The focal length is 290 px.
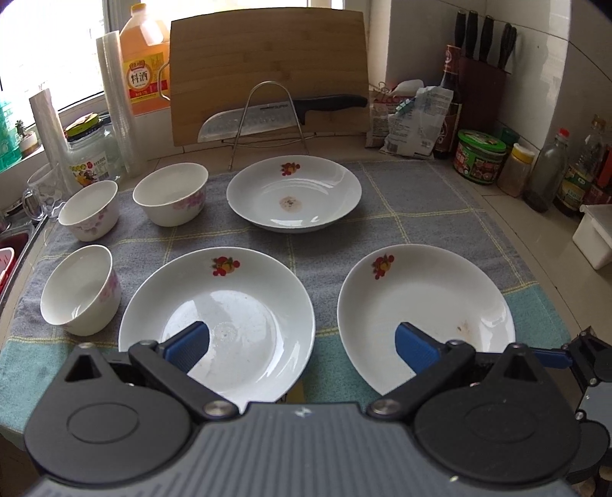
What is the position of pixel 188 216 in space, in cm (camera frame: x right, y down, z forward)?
(-15.3, -5.3, 35.8)

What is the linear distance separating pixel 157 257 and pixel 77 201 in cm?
21.1

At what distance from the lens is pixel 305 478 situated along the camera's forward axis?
1.54 inches

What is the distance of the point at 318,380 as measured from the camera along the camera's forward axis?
0.226 m

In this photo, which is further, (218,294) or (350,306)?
(218,294)

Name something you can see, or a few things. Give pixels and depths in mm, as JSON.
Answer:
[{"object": "orange jug", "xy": [145, 69], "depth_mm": 400}]

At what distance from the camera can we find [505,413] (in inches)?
1.83

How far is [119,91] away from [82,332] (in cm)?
41.6

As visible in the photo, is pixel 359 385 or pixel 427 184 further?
pixel 427 184

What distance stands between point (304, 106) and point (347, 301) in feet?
1.133

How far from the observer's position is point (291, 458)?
4.4cm

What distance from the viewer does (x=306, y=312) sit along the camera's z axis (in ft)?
0.802

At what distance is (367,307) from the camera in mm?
271

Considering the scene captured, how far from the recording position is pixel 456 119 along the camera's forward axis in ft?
1.510

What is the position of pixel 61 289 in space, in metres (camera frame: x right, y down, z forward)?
(-0.285, 0.039, 0.245)

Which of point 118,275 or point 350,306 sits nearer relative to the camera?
point 350,306

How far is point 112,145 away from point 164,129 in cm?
11.6

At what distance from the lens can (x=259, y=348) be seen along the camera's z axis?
243 mm
